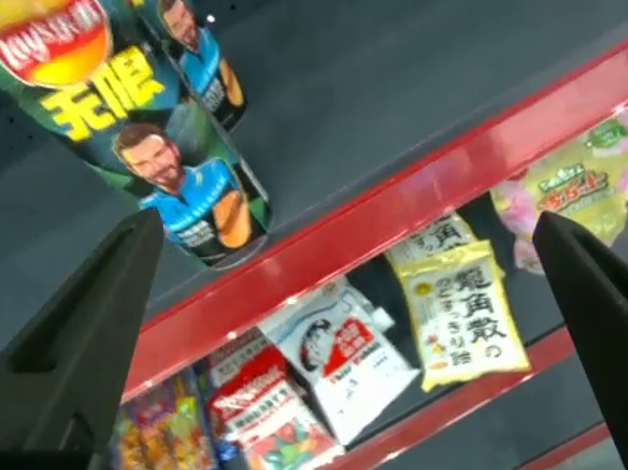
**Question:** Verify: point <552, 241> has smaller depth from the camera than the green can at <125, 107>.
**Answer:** Yes

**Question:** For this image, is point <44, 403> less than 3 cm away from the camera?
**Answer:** No

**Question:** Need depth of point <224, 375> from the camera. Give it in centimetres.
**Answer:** 71.9

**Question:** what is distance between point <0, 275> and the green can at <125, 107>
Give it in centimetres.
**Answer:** 27.1

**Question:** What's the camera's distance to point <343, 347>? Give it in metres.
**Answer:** 0.656

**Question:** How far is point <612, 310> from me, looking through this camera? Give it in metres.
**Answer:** 0.091

